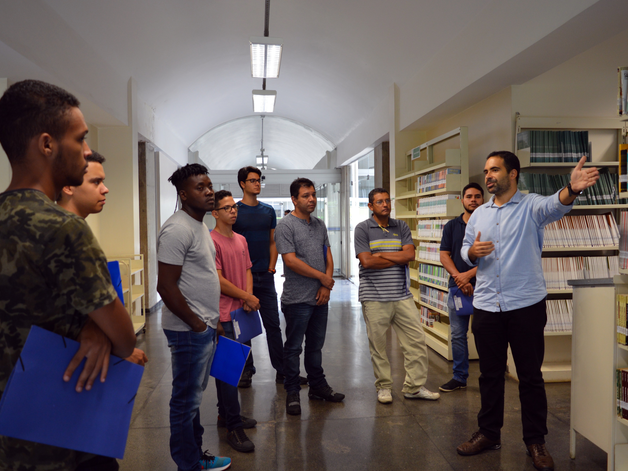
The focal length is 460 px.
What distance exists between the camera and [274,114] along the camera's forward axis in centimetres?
1206

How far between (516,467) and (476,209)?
1.55 m

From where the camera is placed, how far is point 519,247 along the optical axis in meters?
2.67

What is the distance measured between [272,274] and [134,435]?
167cm

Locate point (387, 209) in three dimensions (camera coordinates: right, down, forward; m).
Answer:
(0.58, -0.21, 3.64)

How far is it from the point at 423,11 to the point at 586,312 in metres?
3.51

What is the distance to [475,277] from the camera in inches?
135

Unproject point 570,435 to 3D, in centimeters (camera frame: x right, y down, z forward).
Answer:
(154, 120, 273)

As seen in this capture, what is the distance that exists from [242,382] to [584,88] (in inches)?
169

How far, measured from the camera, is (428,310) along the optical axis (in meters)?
5.53

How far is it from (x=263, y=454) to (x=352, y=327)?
148 inches

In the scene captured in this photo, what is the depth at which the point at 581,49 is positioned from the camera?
3.63 meters

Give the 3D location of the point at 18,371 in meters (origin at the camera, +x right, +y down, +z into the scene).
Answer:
(-0.65, 0.30, 1.01)

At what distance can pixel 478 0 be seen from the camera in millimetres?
4171

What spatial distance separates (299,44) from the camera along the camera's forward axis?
6966 mm

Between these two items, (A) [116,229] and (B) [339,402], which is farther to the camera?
(A) [116,229]

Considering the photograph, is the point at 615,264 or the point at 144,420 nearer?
the point at 144,420

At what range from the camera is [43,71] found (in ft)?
12.7

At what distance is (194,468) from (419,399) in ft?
6.70

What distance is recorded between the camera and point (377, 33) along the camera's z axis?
5.71 meters

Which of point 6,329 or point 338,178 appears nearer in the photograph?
point 6,329

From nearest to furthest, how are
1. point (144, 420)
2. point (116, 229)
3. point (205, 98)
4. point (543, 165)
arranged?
point (144, 420) < point (543, 165) < point (116, 229) < point (205, 98)

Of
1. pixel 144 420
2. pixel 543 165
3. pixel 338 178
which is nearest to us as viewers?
pixel 144 420
